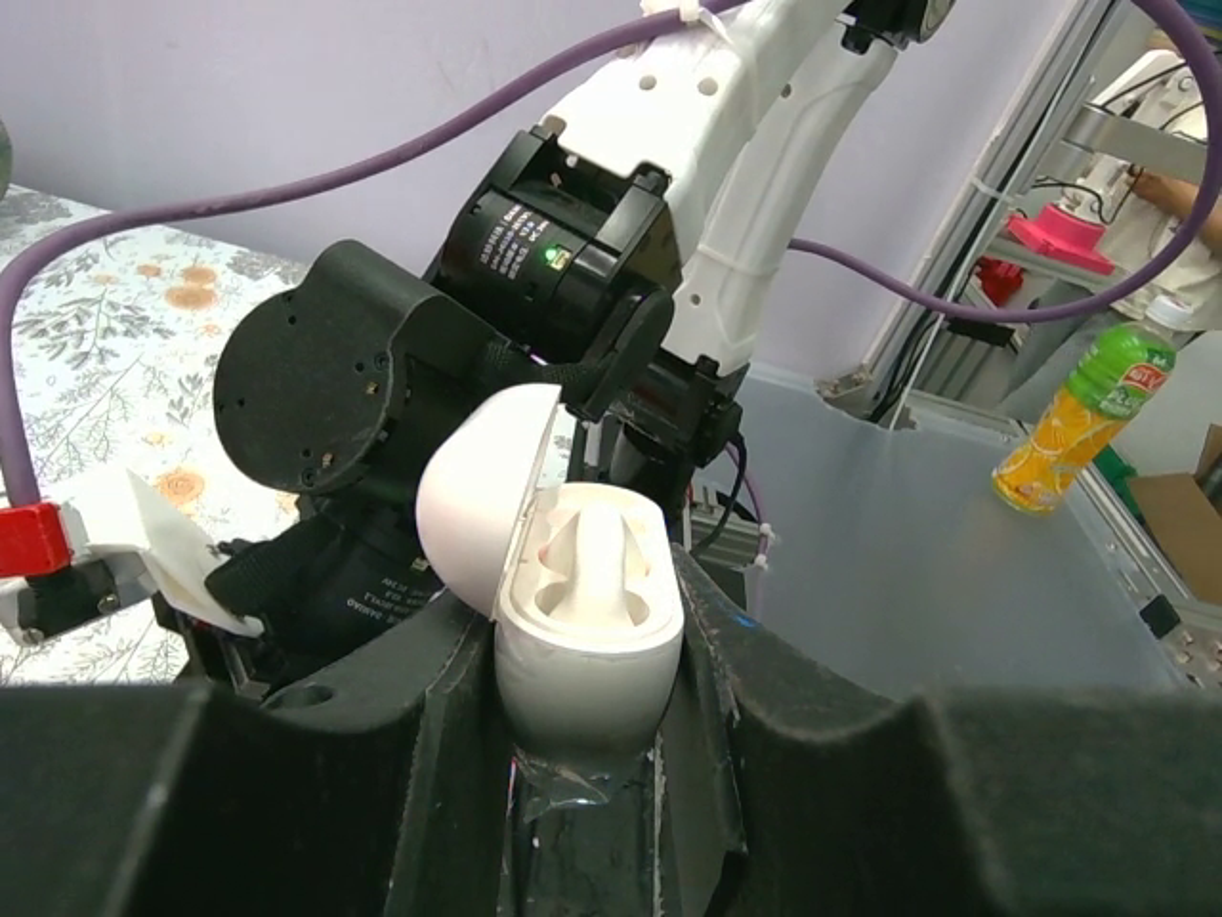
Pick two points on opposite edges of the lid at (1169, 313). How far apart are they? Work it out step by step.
Real size ~ 3.5 cm
Edges: (1150, 303), (1191, 324)
Size in the image = sqrt((1191 - 1150)**2 + (324 - 303)**2) = 46 px
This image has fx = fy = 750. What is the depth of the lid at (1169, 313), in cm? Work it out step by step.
Depth = focal length * real size / size in the image = 750 * 3.5 / 46 = 57.1 cm
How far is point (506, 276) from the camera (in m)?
0.252
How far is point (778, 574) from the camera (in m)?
0.563
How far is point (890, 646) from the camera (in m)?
0.532
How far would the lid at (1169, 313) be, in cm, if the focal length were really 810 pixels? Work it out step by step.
Depth = focal length * real size / size in the image = 810 * 3.5 / 46 = 61.6 cm
